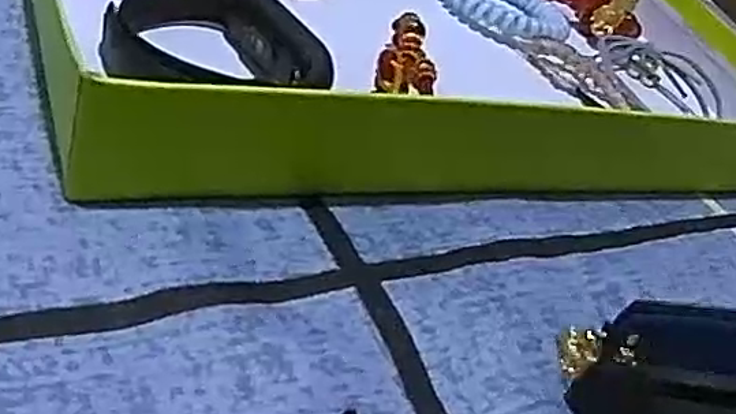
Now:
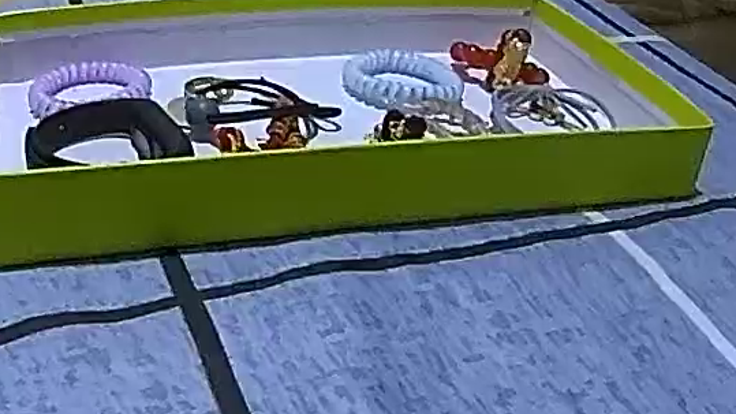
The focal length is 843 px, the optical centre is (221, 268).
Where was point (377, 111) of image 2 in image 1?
[483, 38]
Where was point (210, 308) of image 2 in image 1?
[391, 293]
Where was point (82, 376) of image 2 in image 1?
[260, 386]
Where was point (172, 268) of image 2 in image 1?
[326, 227]
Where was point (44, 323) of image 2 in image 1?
[187, 297]
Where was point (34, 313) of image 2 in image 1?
[169, 281]
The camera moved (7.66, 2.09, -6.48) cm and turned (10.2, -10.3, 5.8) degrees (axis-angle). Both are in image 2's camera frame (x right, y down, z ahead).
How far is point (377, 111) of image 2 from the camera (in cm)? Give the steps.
Match in image 1: (483, 38)
Lens distortion: too large to triangulate
Estimated depth ≈ 34.6 cm
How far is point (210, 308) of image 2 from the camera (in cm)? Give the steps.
Match in image 1: (391, 293)
Lens distortion: small
With the camera's turn undone = (391, 293) rotated by (-10.2, 10.3, -5.8) degrees = (572, 425)
Parallax in x = 572 − 210 = 362 px
Pixels from centre = 572 − 221 = 351 px
Depth = (focal length × move right − pixels from centre × move ahead) ÷ parallax = (843 × 7.66 − 351 × (-6.48)) ÷ 362 = (6457.38 − (-2274.48)) ÷ 362 = 8731.86 ÷ 362 = 24.1 cm
